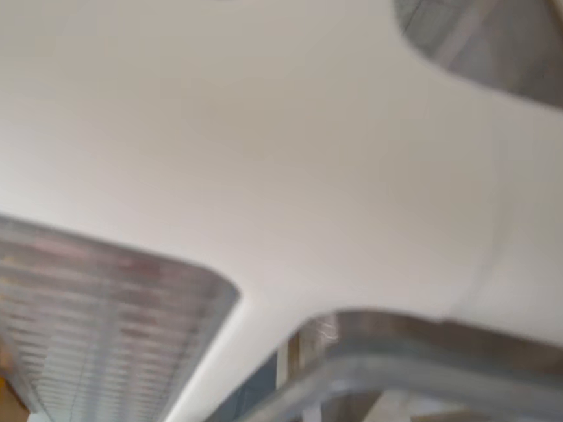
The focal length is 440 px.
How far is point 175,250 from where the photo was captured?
0.044 metres

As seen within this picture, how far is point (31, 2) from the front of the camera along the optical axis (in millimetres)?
42

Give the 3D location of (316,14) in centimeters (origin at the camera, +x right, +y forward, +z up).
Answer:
(0.3, 5.3, 2.1)

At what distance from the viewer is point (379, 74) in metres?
0.052

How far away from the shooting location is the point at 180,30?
4.2 centimetres

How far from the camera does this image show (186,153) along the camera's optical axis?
41mm

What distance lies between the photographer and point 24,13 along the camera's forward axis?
0.041 m

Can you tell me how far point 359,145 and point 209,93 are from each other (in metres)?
0.016

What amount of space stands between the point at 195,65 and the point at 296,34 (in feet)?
0.044

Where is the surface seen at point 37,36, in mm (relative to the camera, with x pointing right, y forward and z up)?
(-24, 41, 16)

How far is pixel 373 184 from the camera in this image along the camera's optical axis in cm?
4.7

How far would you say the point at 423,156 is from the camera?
0.050 metres

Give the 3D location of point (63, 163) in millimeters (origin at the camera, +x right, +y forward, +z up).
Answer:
(-21, 40, 4)

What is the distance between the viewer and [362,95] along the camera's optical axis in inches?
1.97
